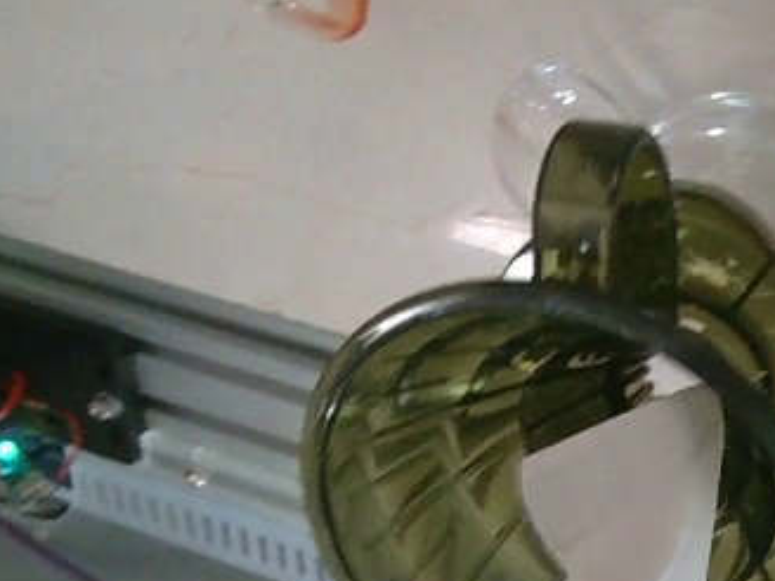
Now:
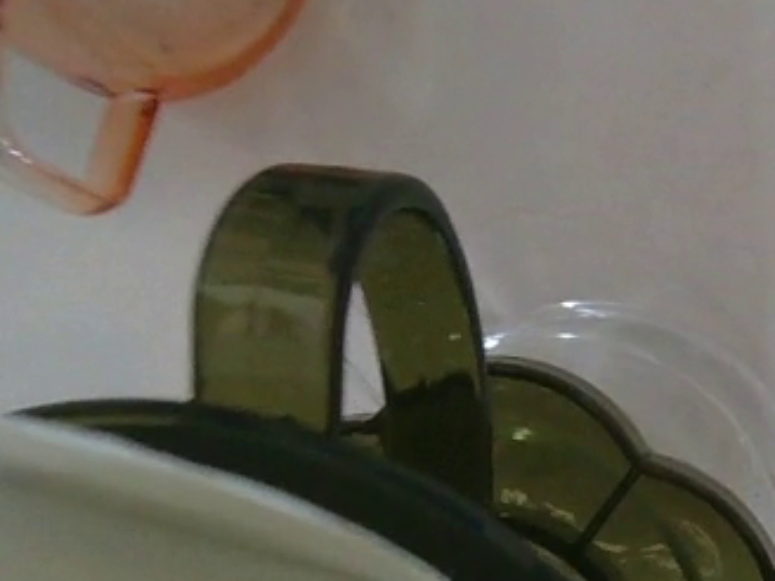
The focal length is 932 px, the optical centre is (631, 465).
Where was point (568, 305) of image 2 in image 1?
[716, 97]
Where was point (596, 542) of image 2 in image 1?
[743, 306]
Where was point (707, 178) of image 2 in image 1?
out of view
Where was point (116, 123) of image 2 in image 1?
out of view
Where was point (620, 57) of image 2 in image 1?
out of view
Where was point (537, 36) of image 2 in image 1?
out of view
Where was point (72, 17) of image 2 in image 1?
out of view
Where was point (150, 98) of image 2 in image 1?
out of view
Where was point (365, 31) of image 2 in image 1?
out of view
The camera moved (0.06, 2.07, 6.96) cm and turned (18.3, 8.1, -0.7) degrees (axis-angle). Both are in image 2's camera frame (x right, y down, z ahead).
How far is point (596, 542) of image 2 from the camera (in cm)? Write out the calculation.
Same point in image 1: (743, 306)
Lens distortion: small
Without the rotation = (743, 306) rotated by (-18.3, -8.1, 0.7) degrees = (610, 607)
Parallax in y = 607 - 542 = 65 px
Pixels from centre = 607 - 465 = 142 px
Depth = (focal length * move down - pixels from centre * move ahead) / parallax = (932 * 2.07 - 142 * 6.96) / 65 = (1929.24 - 988.32) / 65 = 940.92 / 65 = 14.5 cm
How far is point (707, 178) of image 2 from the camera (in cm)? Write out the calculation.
Same point in image 1: out of view, so can't triangulate
Depth by eye: about 22.4 cm
